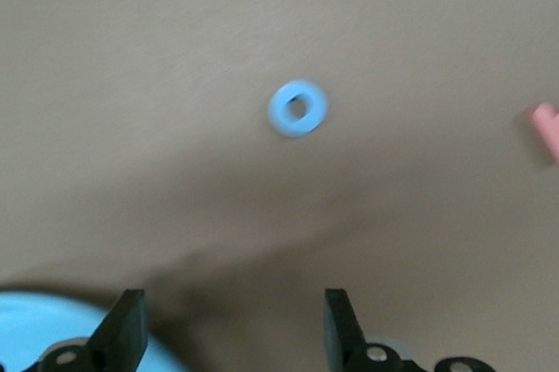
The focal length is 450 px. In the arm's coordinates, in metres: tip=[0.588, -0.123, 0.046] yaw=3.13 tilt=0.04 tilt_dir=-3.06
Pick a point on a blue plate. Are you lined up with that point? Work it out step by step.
Blue plate: at (5, 327)
Spot straight below the gripper: (237, 257)
Gap right in the image ≈ -0.110 m
Gap up in the image ≈ -0.028 m
Image right, in the arm's axes = (cos(yaw), sin(yaw)) = (cos(3.13), sin(3.13)) = (-1.000, 0.012)
Image up, in the arm's axes = (-sin(yaw), cos(yaw)) = (-0.012, -1.000)
Move = gap right × image right + gap up × image up = -0.110 × (-1.000, 0.012) + (-0.028) × (-0.012, -1.000) = (0.110, 0.027) m
New position = tip + move = (0.588, -0.123) + (0.110, 0.027) = (0.698, -0.096) m
Length of the move = √(0.110² + 0.027²) = 0.113 m
Lined up (within 0.02 m)? 0.113 ≥ 0.02, so no
